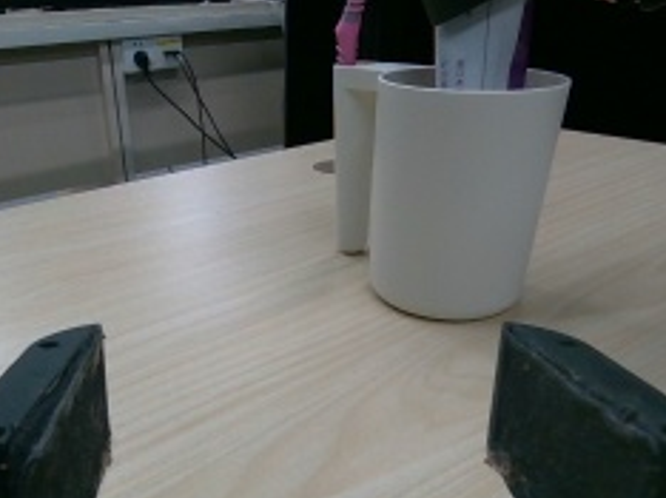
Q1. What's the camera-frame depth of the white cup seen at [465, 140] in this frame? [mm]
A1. Roughly 232 millimetres from the viewpoint.

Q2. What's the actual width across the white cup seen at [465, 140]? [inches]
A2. 2.7 inches

